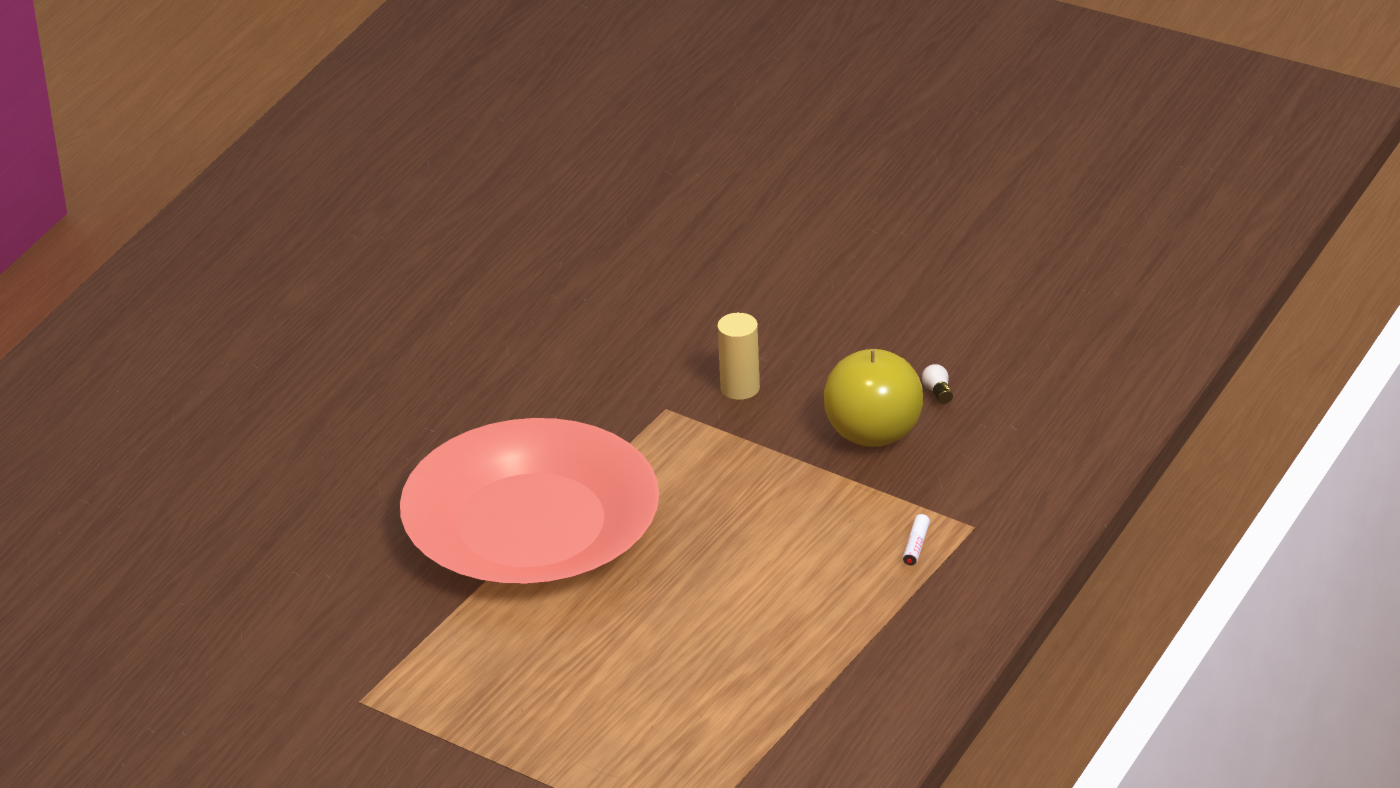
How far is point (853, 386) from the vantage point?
2981mm

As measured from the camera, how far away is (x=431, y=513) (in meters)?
2.959

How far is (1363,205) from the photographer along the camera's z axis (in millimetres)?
4717

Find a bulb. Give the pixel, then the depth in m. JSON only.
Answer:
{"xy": [937, 382], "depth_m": 3.050}

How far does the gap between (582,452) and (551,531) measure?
0.078 m

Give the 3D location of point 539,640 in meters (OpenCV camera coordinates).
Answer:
(-0.108, 0.166, 2.869)

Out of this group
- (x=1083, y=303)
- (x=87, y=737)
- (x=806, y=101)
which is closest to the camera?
(x=87, y=737)

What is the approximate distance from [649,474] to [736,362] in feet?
0.419

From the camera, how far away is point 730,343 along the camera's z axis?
9.967ft

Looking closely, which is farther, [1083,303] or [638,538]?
[1083,303]

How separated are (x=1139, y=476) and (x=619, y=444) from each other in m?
0.366

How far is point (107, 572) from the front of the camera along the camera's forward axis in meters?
2.943

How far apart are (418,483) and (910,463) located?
0.347 meters

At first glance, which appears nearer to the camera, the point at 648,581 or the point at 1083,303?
the point at 648,581

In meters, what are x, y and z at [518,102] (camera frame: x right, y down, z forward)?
(-0.144, -0.232, 3.380)

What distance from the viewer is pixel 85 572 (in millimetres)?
2944

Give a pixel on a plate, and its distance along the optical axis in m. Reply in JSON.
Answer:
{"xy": [529, 500], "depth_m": 2.980}

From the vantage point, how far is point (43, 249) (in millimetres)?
4749

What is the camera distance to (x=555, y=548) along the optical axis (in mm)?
2937
